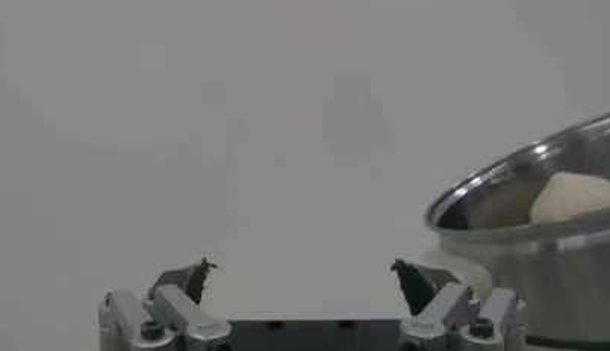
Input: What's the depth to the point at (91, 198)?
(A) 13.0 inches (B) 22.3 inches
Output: (B) 22.3 inches
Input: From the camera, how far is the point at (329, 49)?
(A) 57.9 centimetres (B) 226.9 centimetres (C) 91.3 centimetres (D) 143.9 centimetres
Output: (A) 57.9 centimetres
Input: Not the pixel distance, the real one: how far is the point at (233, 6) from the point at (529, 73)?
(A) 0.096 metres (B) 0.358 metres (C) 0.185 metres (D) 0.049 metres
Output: (B) 0.358 metres
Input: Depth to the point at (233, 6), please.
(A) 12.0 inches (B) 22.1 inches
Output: (B) 22.1 inches
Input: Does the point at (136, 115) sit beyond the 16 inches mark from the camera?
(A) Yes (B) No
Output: (A) Yes
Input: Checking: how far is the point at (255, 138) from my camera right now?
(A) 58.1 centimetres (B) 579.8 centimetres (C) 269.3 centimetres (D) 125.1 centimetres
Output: (A) 58.1 centimetres
